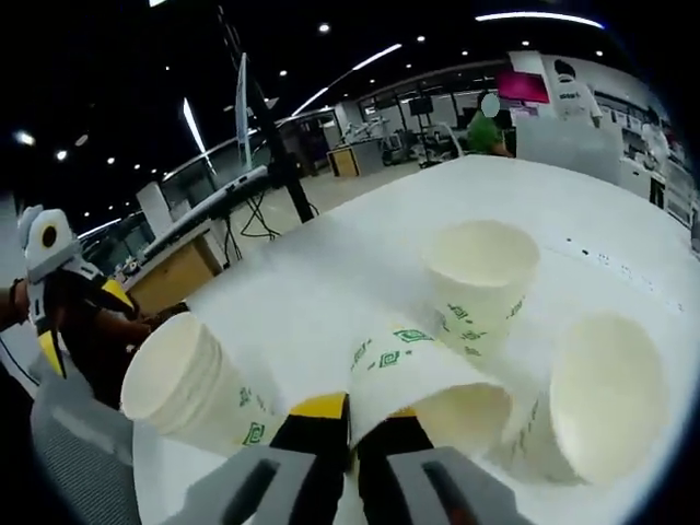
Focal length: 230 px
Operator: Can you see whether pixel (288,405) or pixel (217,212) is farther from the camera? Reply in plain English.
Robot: The farther one is pixel (217,212).
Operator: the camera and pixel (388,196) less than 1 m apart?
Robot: yes
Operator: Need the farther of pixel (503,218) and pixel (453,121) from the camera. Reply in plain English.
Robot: Pixel (453,121) lies farther out.
